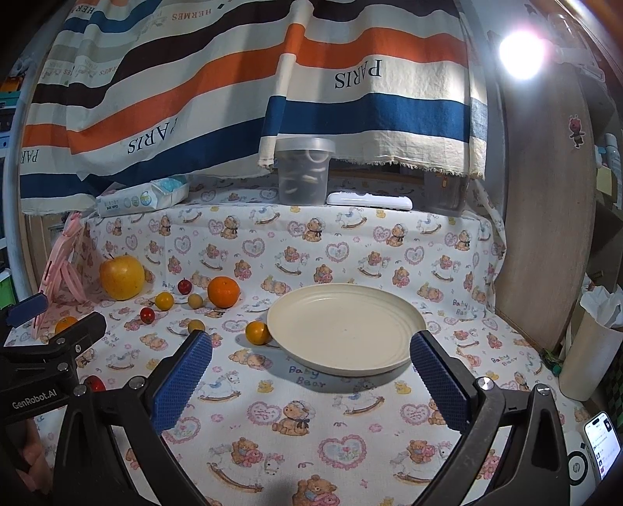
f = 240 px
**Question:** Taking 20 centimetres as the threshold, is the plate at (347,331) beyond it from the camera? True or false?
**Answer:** True

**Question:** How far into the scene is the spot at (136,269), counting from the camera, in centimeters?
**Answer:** 33.6 centimetres

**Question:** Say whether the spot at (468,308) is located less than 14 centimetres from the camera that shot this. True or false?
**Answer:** False

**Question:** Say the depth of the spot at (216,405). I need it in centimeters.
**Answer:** 17.2 centimetres

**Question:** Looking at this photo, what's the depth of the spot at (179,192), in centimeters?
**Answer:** 40.7 centimetres

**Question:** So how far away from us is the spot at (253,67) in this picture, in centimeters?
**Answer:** 30.5 centimetres

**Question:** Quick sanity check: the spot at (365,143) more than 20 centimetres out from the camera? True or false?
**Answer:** True

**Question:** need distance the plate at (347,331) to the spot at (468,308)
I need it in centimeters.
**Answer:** 23.9 centimetres

